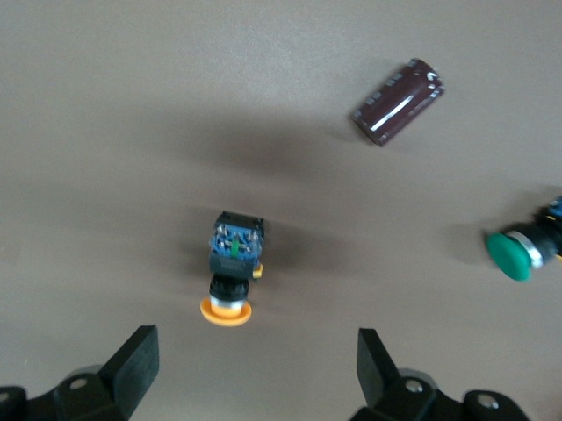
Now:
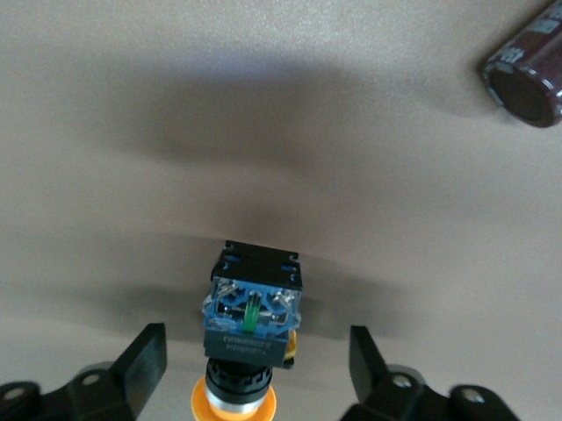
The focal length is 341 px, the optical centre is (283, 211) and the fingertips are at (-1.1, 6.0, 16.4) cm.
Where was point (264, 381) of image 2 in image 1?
[243, 290]
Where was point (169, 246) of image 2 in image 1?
[191, 214]
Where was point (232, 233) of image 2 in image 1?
[226, 206]
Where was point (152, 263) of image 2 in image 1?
[181, 224]
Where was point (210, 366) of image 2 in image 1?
[212, 282]
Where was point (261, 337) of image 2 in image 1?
[240, 260]
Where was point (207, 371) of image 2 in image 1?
[210, 285]
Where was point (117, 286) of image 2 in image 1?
[160, 239]
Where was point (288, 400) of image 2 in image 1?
[261, 318]
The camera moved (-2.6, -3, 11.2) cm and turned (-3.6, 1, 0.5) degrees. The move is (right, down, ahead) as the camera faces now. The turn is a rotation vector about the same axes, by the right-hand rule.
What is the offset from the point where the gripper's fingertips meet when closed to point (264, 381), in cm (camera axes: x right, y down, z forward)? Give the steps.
Same point in image 1: (243, 290)
Lens distortion: small
Without the rotation = (243, 290) rotated by (3.6, -1, -0.5) degrees = (238, 268)
Shift in y = 268 - 381 = -113 px
Pixels from centre = 268 - 211 = 57 px
Depth = (focal length * move down - pixels from centre * move ahead) / shift = (341 * (-3) - 57 * 11.2) / (-113) = (-1023 - 638.4) / (-113) = -1661.4 / (-113) = 14.7 cm
Right of the camera = (x - centre x) * depth / focal length = (264 - 283) * 14.7 / 341 = -0.8 cm
Down from the camera = (y - centre y) * depth / focal length = (381 - 211) * 14.7 / 341 = 7.3 cm
From the fingertips = (right, down, depth) - fingertips = (-0.8, 7.3, 14.7) - (-1.1, 6.0, 16.4) = (0.3, 1.3, -1.7) cm
If I closed now, would that point be between the fingertips? maybe
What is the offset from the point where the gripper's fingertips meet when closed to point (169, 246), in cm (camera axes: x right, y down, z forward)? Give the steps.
Same point in image 1: (191, 214)
Lens distortion: small
Without the rotation = (191, 214) rotated by (3.6, -1, -0.5) degrees = (184, 193)
Shift in y = 193 - 246 = -53 px
Pixels from centre = 193 - 211 = -18 px
Depth = (focal length * move down - pixels from centre * move ahead) / shift = (341 * (-3) - (-18) * 11.2) / (-53) = (-1023 - (-201.6)) / (-53) = -821.4 / (-53) = 15.5 cm
Right of the camera = (x - centre x) * depth / focal length = (169 - 283) * 15.5 / 341 = -5.2 cm
Down from the camera = (y - centre y) * depth / focal length = (246 - 211) * 15.5 / 341 = 1.6 cm
From the fingertips = (right, down, depth) - fingertips = (-5.2, 1.6, 15.5) - (-1.1, 6.0, 16.4) = (-4.1, -4.4, -0.9) cm
If I closed now, would that point be between the fingertips? no
